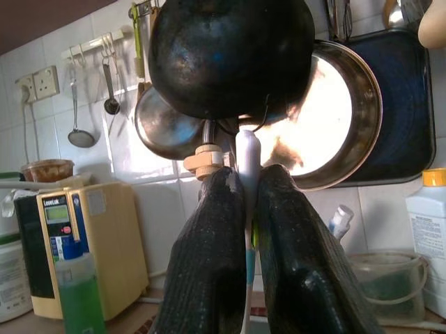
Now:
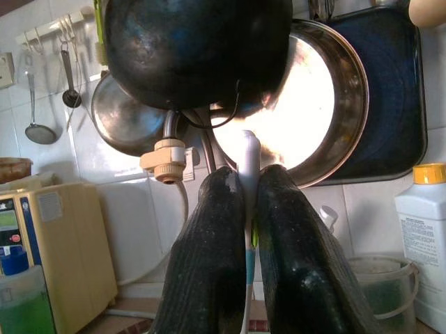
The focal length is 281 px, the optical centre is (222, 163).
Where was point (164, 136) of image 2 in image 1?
[204, 142]
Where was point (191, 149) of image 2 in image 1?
[228, 153]
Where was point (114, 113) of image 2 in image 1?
[155, 121]
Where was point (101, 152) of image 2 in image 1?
[135, 155]
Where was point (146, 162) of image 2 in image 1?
[189, 164]
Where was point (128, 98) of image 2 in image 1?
[168, 108]
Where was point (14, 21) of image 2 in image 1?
[60, 38]
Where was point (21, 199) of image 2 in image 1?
[72, 195]
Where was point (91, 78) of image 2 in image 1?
[129, 89]
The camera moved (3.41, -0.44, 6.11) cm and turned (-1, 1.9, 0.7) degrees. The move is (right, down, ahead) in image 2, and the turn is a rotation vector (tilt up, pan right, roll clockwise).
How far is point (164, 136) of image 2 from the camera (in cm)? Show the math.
Same point in image 1: (204, 142)
Lens distortion: small
Corrected for the turn = (204, 142) rotated by (1, -1.9, -0.7) degrees = (194, 137)
Parallax in x = 194 − 164 = 30 px
Pixels from centre = 194 − 222 = -28 px
Depth = (focal length × move right − pixels from centre × move ahead) / parallax = (281 × 3.41 − (-28) × 6.11) / 30 = (958.21 − (-171.08)) / 30 = 1129.29 / 30 = 37.6 cm
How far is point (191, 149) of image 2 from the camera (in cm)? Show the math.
Same point in image 1: (228, 153)
Lens distortion: small
Corrected for the turn = (228, 153) rotated by (1, -1.9, -0.7) degrees = (219, 148)
Parallax in x = 219 − 191 = 28 px
Pixels from centre = 219 − 222 = -3 px
Depth = (focal length × move right − pixels from centre × move ahead) / parallax = (281 × 3.41 − (-3) × 6.11) / 28 = (958.21 − (-18.33)) / 28 = 976.54 / 28 = 34.9 cm
